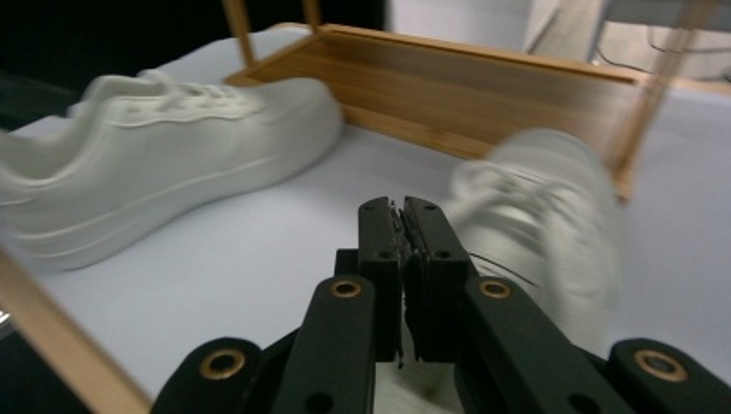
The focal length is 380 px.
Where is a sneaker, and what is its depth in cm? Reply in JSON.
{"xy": [171, 145], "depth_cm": 27.6}
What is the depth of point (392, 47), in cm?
52.9
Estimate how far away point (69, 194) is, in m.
0.252
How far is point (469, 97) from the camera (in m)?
0.414
